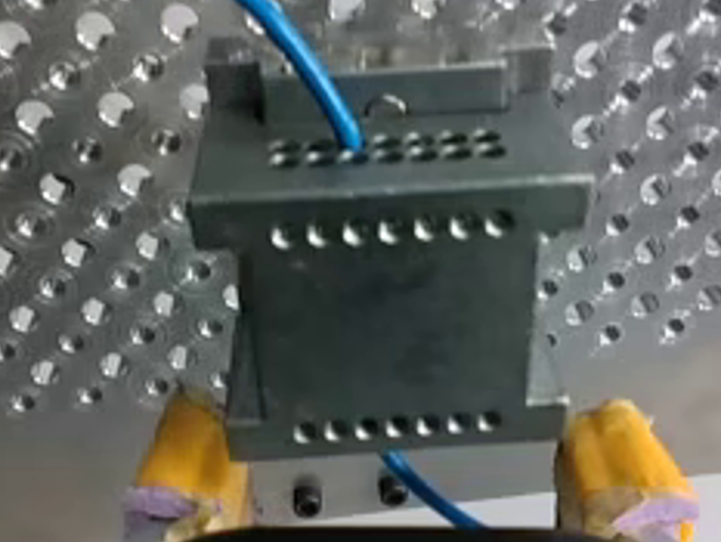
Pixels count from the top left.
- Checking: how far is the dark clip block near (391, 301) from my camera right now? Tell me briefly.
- It's about 0.101 m away.
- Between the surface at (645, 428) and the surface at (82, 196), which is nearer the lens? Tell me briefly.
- The surface at (645, 428) is closer.
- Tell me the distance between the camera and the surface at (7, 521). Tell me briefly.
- It's 0.312 m away.
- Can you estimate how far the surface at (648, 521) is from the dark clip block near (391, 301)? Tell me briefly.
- My estimate is 0.042 m.
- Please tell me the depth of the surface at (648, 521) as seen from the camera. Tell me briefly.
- Maybe 0.109 m.
